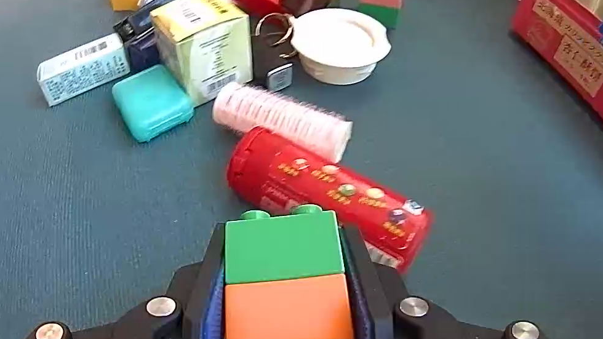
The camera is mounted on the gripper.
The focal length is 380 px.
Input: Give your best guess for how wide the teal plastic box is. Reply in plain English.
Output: To grasp the teal plastic box, the gripper must open about 1.6 inches.
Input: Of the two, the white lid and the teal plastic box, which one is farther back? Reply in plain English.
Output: Checking the white lid against the teal plastic box, the farther from the camera turns out to be the white lid.
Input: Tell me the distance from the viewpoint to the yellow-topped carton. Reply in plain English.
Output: The distance between the camera and the yellow-topped carton comes out to 7.7 inches.
